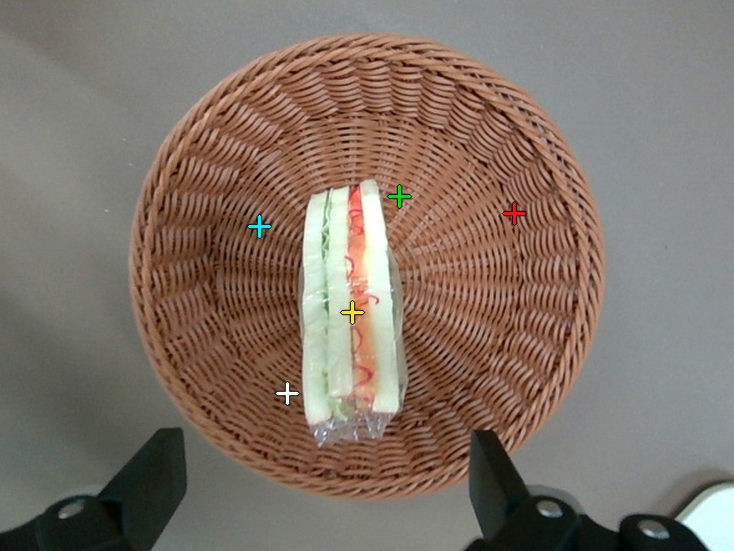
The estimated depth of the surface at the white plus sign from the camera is 35.6cm.
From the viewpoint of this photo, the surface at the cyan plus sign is 33.4cm away.
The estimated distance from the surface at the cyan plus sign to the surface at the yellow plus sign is 11.6cm.
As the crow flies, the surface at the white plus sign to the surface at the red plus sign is 20.7cm.
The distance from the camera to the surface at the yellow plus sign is 25.5cm.
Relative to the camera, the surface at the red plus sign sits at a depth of 33.1cm.
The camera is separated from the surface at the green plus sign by 32.5cm.
